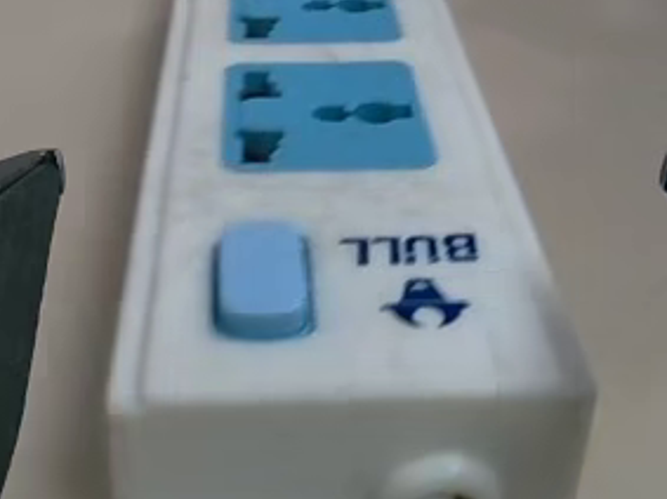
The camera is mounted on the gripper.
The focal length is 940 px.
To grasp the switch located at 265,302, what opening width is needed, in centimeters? About 1.2 cm, judging by the image.
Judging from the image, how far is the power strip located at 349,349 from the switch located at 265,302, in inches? I get 0.5 in.
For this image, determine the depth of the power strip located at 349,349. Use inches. Its depth is about 4.6 in.
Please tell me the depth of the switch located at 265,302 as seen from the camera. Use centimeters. I'd say 11.8 cm.
